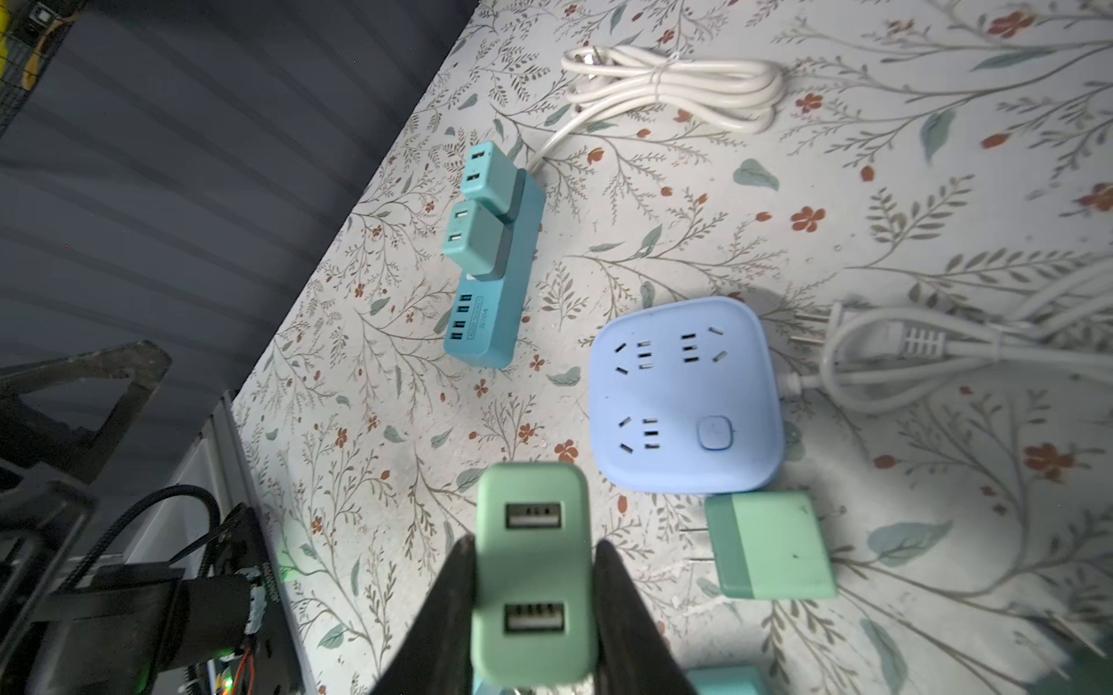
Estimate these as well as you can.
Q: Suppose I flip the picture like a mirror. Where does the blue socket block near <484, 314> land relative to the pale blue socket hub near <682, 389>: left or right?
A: right
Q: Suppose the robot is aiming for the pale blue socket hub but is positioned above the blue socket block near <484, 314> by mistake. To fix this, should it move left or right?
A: right
